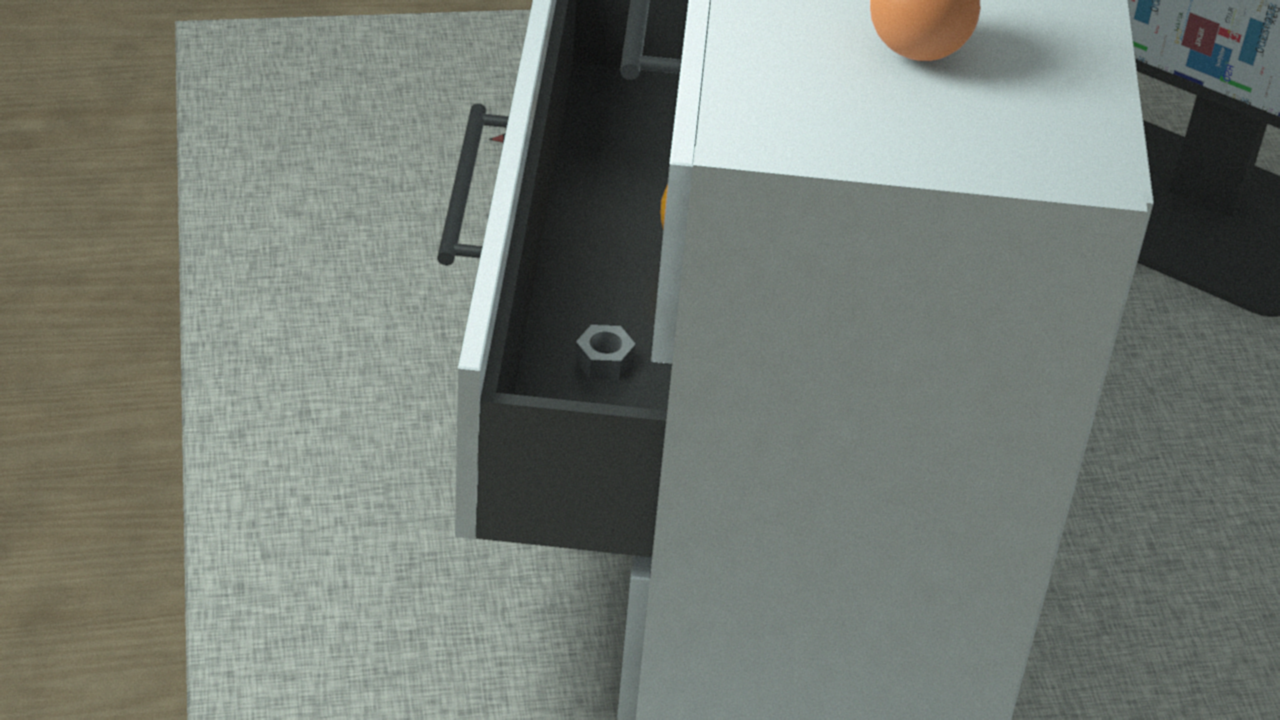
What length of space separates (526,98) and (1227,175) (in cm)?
68.6

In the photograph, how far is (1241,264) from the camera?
73.36 inches

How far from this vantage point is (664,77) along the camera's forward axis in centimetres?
172.0

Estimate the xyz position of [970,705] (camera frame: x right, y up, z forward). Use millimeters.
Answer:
(197, -206, 1404)

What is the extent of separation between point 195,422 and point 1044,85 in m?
0.718

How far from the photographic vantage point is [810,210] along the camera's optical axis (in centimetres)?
116.1

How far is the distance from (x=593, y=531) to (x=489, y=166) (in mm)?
608

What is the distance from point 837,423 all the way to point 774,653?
192mm

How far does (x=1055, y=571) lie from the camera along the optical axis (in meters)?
1.620

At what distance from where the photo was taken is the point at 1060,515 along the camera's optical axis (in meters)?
1.290

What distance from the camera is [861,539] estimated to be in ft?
4.316

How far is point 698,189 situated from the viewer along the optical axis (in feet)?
3.798

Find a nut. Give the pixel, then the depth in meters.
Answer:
(607, 343), 1.494 meters

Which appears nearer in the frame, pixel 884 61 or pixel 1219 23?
pixel 884 61

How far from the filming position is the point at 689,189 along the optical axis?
3.894 feet

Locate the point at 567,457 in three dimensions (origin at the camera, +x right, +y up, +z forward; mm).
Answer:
(-41, -55, 1325)

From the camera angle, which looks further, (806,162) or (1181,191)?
(1181,191)

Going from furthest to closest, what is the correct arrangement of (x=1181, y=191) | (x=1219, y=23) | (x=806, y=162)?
(x=1181, y=191)
(x=1219, y=23)
(x=806, y=162)
